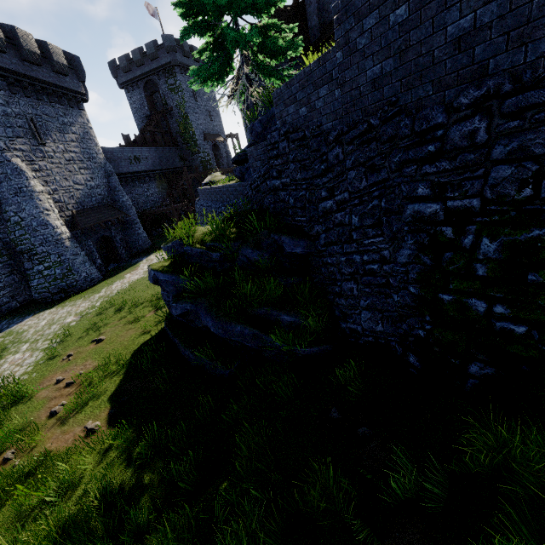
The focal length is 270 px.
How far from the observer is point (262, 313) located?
23.6 feet

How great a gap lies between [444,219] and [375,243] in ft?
4.78

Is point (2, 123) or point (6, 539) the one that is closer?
point (6, 539)

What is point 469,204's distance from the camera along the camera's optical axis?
3.88 meters

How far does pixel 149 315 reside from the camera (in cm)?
1312

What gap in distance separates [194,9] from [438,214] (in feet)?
39.6

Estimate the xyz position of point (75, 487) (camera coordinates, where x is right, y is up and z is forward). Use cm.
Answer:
(-418, -456, 578)

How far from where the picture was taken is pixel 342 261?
6461 millimetres

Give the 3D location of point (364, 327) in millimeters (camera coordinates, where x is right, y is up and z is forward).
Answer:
(2082, -1238, 6141)

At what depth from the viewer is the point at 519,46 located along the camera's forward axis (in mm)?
3133

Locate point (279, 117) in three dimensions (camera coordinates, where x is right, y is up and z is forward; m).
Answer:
(0.21, 4.60, 8.06)

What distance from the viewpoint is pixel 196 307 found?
7.89m

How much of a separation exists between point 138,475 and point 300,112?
927cm

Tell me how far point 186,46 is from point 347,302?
153 feet

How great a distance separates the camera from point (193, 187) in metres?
42.8

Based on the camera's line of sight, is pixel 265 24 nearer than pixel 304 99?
No

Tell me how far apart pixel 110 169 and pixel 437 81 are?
28828mm

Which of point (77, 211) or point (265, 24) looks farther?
point (77, 211)

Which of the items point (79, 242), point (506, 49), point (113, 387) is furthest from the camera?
point (79, 242)

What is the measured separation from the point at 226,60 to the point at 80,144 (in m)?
18.9

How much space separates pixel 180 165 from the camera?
39.6 meters

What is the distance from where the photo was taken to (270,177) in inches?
366

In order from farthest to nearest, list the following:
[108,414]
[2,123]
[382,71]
[2,123] > [108,414] > [382,71]
